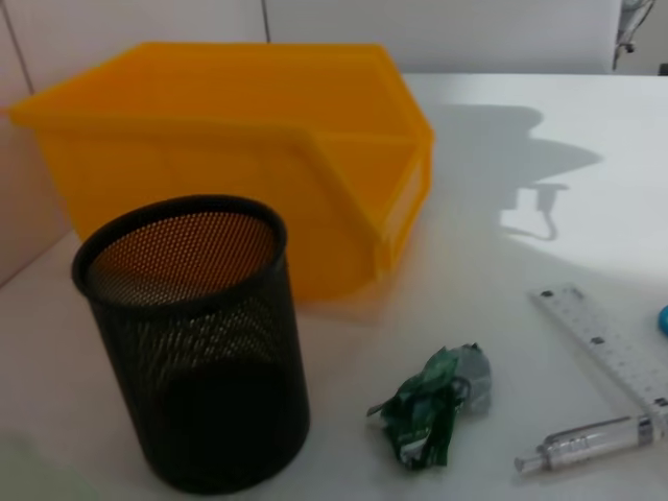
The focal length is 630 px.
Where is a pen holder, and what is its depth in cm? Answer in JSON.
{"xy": [193, 346], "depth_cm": 23.0}
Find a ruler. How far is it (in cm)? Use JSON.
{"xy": [605, 338], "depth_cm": 33.1}
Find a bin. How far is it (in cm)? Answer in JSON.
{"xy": [241, 146], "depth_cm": 32.5}
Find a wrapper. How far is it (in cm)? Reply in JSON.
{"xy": [428, 408], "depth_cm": 27.9}
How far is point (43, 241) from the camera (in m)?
0.460
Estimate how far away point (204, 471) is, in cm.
26.3
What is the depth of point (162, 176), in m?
0.356
